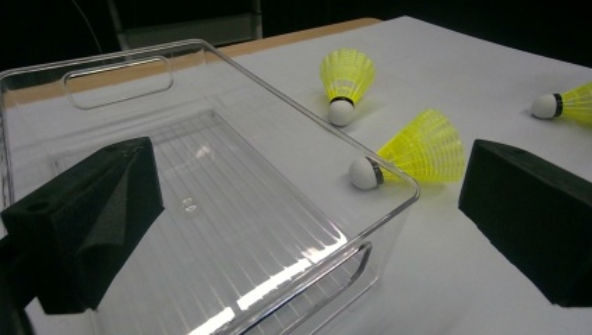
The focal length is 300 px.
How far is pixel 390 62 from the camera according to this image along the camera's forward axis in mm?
465

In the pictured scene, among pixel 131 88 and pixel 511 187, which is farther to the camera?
pixel 131 88

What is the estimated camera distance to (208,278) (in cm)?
18.3

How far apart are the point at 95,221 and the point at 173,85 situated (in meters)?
0.258

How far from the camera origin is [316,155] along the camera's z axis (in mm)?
201

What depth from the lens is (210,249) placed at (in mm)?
198

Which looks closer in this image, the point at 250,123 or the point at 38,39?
the point at 250,123

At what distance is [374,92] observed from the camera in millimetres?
382

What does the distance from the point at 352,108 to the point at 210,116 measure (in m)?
0.150

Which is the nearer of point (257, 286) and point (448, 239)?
point (257, 286)

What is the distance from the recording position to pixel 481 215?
81mm

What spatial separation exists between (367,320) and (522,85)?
421 millimetres

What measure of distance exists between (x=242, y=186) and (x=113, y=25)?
1503 millimetres

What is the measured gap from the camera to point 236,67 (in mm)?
238

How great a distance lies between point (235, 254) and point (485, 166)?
0.158 m

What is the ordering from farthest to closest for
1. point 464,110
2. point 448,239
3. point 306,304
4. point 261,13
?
point 261,13
point 464,110
point 448,239
point 306,304

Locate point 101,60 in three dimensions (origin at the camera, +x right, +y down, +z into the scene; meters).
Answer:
(-0.155, -0.085, 0.240)

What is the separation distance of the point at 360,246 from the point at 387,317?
0.072 meters

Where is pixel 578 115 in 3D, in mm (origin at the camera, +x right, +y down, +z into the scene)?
(309, -56, 326)

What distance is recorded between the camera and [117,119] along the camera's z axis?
28.0 centimetres

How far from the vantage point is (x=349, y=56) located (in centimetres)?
32.4

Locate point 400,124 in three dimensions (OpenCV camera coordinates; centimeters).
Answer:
(11.4, -4.5, 32.6)

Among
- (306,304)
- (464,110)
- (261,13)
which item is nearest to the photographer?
(306,304)
